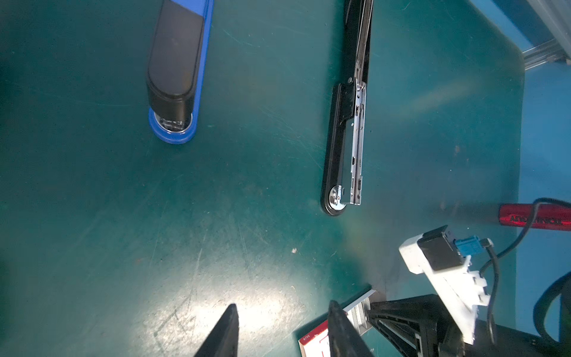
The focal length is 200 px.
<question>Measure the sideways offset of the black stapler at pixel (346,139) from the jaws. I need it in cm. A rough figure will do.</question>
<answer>Roughly 8 cm to the right.</answer>
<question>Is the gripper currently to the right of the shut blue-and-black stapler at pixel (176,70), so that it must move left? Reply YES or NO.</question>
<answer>YES</answer>
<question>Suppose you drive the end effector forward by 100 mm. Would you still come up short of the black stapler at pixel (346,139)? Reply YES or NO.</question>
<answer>YES</answer>
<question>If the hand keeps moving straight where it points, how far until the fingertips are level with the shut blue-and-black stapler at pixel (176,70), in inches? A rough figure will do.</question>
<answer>Close to 3 in.</answer>
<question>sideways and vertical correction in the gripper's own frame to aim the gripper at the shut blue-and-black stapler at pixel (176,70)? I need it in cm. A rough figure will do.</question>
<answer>You'd move 6 cm to the left and 9 cm up.</answer>
